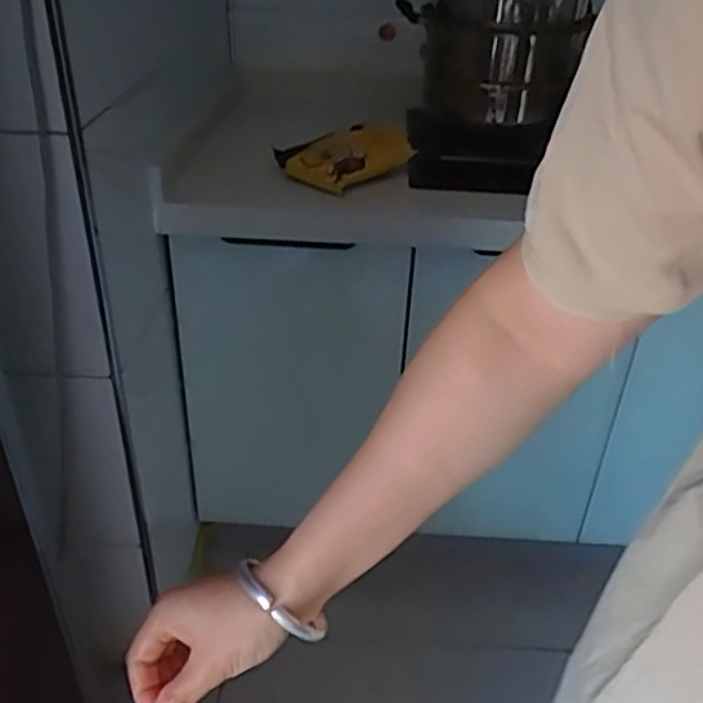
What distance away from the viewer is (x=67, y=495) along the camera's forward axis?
997 millimetres

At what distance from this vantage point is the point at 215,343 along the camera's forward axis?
1300 millimetres

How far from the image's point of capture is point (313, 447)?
1.529 meters

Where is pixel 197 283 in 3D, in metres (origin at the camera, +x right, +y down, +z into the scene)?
(-0.257, -0.113, 1.212)

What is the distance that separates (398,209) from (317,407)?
61.3 cm

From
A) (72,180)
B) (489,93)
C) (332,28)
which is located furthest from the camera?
(332,28)

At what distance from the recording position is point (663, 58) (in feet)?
0.824

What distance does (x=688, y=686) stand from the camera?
52.3cm

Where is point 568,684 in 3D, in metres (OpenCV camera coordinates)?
(0.208, 0.319, 0.696)

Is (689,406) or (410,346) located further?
(689,406)

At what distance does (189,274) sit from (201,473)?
1.279 feet

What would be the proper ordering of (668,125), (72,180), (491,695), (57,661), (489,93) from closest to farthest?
(668,125) < (72,180) < (57,661) < (489,93) < (491,695)

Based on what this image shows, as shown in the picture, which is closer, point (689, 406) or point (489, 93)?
point (489, 93)

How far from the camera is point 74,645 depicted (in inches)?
40.87

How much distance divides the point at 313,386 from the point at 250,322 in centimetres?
22.7

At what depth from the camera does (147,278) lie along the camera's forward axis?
1046mm

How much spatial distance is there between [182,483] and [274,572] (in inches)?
36.90

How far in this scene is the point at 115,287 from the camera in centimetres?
100.9

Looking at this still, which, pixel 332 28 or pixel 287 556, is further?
pixel 332 28

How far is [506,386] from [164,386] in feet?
2.871

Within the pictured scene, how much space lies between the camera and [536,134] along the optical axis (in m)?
1.141

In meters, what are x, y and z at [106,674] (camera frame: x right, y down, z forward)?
(-0.359, 0.472, 1.064)

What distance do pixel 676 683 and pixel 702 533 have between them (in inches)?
4.32
